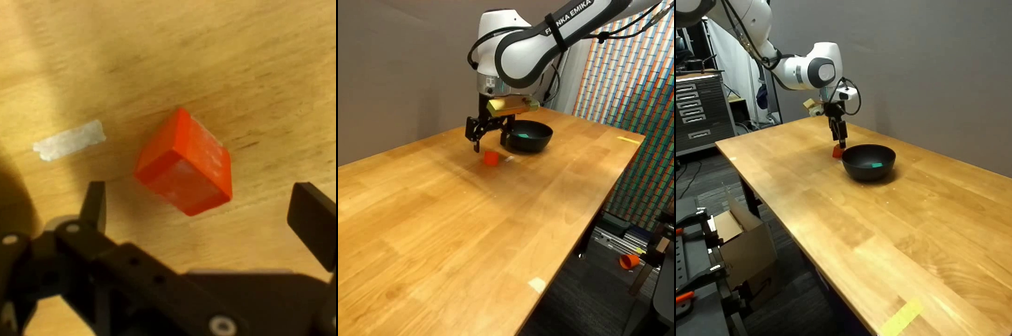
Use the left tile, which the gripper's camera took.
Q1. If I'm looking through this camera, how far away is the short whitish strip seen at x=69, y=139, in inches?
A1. 7.6 inches or so.

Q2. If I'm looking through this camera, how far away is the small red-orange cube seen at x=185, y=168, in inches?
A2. 5.9 inches or so.

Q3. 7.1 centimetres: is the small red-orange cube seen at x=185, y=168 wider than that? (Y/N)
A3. N

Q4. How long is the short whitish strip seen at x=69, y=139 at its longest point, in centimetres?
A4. My estimate is 4.0 centimetres.

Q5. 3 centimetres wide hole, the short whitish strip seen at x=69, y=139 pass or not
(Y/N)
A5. Y

